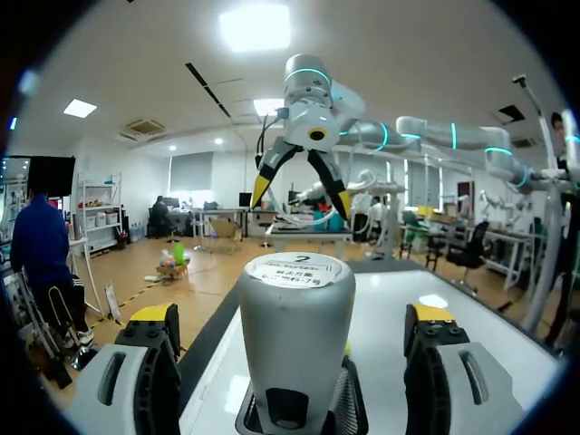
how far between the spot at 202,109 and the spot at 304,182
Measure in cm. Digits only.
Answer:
322
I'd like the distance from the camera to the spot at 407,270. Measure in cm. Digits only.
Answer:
60
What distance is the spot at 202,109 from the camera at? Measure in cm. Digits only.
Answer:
259
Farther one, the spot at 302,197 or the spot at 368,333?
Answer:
spot at 302,197
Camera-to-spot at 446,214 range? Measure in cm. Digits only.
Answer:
326
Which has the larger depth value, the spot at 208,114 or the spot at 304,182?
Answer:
spot at 304,182
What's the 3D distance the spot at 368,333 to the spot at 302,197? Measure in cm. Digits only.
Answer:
154
